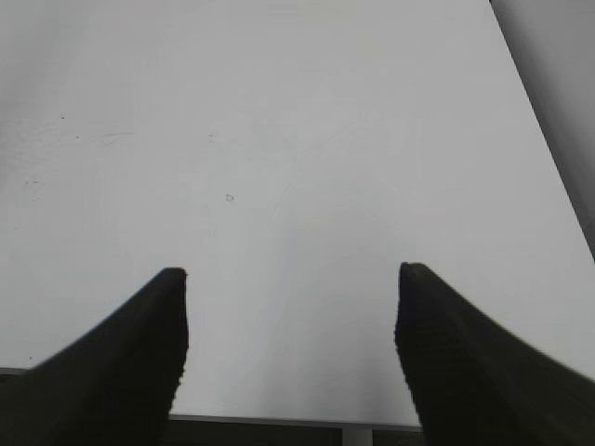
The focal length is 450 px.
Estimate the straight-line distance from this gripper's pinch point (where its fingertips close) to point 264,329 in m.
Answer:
0.226

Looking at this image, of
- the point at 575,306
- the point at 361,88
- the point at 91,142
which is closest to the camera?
the point at 575,306

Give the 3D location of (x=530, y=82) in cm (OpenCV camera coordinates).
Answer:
(28.2, -15.2, 56.3)

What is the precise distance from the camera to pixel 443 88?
1.665 ft

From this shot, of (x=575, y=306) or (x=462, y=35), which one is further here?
(x=462, y=35)

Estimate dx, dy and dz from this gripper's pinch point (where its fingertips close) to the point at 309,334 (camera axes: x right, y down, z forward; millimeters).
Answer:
(8, 69, 214)

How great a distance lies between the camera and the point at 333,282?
36.2cm

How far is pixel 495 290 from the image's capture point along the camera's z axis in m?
0.363

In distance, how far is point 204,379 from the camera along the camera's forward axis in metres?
0.314

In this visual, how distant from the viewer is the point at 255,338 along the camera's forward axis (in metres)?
0.332

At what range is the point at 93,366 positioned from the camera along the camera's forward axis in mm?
75

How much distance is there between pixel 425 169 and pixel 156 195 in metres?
0.249

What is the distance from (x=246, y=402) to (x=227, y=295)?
7.9 centimetres

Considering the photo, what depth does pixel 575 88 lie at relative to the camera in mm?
492

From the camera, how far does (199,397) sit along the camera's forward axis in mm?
307

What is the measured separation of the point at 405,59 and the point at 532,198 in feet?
0.723

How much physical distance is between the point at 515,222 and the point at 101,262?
34.9cm

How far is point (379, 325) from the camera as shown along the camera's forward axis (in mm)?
342

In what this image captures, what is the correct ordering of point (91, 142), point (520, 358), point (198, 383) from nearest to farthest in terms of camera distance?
point (520, 358)
point (198, 383)
point (91, 142)

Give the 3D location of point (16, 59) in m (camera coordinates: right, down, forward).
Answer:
(-0.312, -0.162, 0.507)

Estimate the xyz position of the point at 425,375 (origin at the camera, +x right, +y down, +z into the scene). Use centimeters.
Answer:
(2.8, 3.8, 10.2)

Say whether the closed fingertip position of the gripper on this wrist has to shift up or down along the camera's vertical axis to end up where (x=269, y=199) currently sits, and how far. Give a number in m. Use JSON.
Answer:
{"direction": "up", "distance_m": 0.032}

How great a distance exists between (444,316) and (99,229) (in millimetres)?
349

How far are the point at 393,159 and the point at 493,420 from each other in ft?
1.264

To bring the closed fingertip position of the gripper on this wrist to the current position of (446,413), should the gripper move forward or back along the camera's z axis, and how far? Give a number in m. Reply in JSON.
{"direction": "back", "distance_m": 0.031}

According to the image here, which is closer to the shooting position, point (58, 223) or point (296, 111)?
point (58, 223)

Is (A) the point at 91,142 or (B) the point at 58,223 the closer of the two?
(B) the point at 58,223
